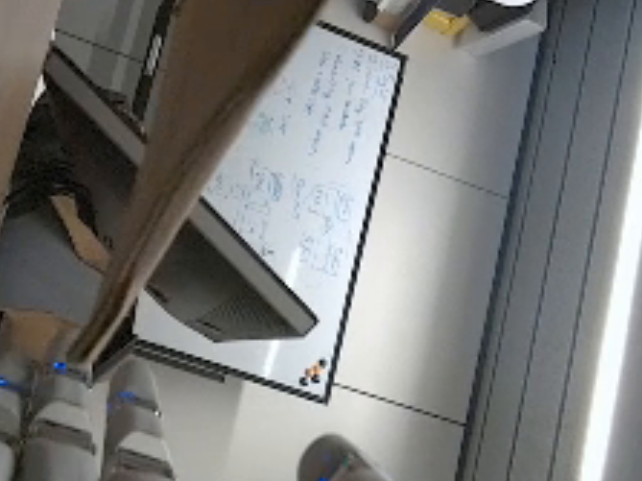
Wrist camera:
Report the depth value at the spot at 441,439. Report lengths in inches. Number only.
98.0
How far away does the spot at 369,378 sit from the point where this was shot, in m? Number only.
2.451
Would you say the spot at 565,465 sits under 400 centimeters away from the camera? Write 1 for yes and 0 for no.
1
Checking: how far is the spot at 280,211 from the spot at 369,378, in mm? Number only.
694
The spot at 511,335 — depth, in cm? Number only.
247.8
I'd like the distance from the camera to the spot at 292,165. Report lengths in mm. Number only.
2263
